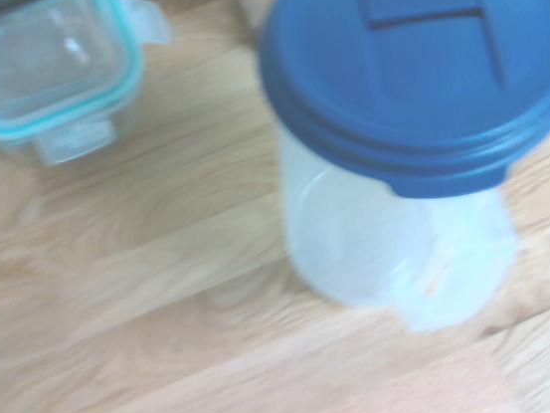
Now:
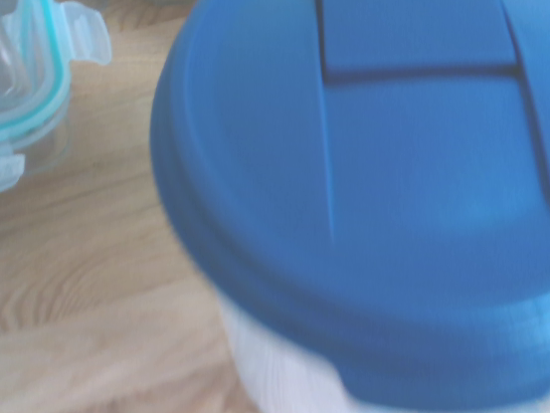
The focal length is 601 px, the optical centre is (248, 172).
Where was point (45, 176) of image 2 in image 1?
[122, 137]
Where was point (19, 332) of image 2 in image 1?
[122, 253]
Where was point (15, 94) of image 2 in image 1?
[101, 71]
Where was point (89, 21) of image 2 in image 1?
[148, 10]
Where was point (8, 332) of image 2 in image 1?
[113, 254]
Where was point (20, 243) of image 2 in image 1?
[111, 189]
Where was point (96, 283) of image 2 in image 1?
[175, 213]
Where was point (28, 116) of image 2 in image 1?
[114, 88]
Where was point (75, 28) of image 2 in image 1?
[137, 17]
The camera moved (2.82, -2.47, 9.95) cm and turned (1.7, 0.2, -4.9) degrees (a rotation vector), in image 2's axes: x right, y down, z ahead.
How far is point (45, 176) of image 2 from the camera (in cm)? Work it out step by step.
Match in image 1: (122, 137)
Lens distortion: small
Corrected for the turn = (122, 137) rotated by (-1.7, -0.2, 4.9) degrees = (123, 144)
Disparity in x = 123 − 45 = 78 px
Pixels from centre = 123 − 248 = -125 px
Depth = (focal length × move right − pixels from centre × move ahead) / disparity = (601 × 2.82 − (-125) × 9.95) / 78 = (1694.82 − (-1243.75)) / 78 = 2938.57 / 78 = 37.7 cm
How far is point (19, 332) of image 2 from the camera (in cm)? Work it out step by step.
Match in image 1: (122, 253)
Lens distortion: small
Corrected for the turn = (122, 253) rotated by (-1.7, -0.2, 4.9) degrees = (112, 260)
Disparity in x = 112 − 19 = 93 px
Pixels from centre = 112 − 248 = -136 px
Depth = (focal length × move right − pixels from centre × move ahead) / disparity = (601 × 2.82 − (-136) × 9.95) / 93 = (1694.82 − (-1353.2)) / 93 = 3048.02 / 93 = 32.8 cm
